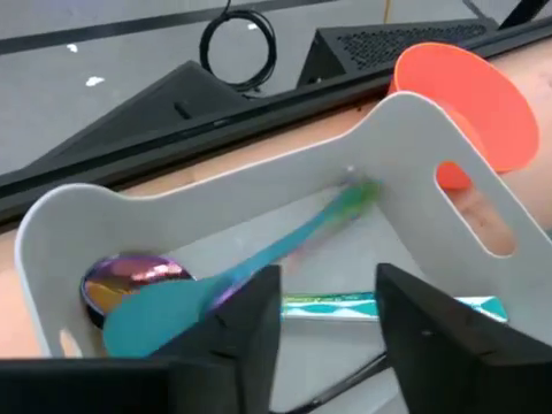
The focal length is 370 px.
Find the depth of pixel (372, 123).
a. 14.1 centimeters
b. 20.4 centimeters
b. 20.4 centimeters

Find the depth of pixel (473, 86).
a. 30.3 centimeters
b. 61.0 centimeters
a. 30.3 centimeters

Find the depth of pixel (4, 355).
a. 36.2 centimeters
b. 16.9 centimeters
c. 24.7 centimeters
b. 16.9 centimeters

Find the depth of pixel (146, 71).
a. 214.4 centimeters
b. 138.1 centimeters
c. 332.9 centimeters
b. 138.1 centimeters

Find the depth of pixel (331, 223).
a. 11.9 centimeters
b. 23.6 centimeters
b. 23.6 centimeters

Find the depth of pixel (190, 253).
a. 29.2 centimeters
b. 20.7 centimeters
b. 20.7 centimeters

